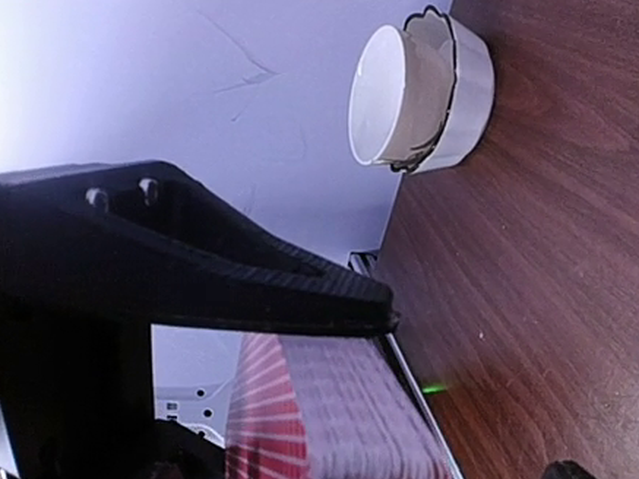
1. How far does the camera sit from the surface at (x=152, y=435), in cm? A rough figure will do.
15
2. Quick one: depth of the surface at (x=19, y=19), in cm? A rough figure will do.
40
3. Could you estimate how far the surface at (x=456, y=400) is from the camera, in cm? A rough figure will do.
37
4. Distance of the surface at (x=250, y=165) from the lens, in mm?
534
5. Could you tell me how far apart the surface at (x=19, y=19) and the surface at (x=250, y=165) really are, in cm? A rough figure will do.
30
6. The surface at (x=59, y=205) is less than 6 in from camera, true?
Yes
